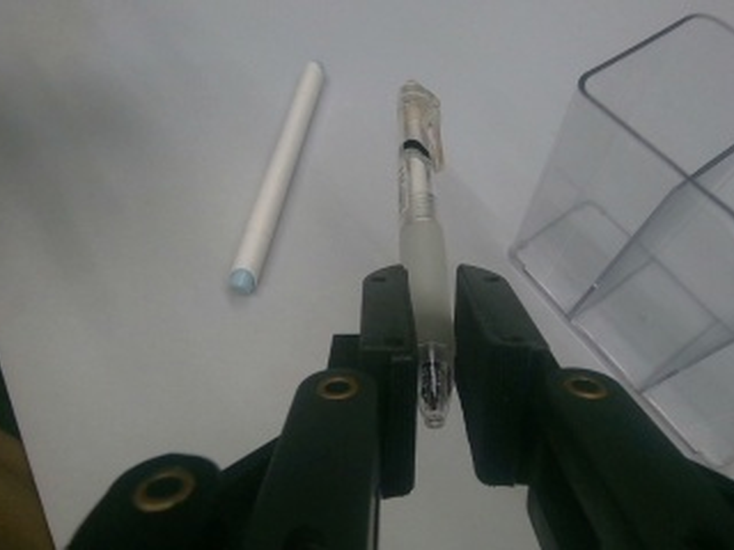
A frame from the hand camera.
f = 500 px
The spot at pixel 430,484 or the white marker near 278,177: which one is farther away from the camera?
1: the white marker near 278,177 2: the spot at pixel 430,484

1

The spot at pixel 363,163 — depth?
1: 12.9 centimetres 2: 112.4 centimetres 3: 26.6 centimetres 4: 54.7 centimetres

3

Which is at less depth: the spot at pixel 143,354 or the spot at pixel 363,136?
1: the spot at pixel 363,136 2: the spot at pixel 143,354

2

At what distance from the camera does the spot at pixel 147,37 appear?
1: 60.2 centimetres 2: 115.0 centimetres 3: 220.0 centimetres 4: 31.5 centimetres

4

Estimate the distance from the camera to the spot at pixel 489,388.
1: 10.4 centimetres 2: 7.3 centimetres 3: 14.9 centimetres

2

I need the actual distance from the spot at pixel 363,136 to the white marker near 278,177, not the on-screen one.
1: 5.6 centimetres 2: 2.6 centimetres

1

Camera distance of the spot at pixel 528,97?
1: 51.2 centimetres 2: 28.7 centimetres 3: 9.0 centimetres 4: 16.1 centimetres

2

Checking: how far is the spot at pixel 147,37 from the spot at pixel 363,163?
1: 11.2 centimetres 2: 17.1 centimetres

2

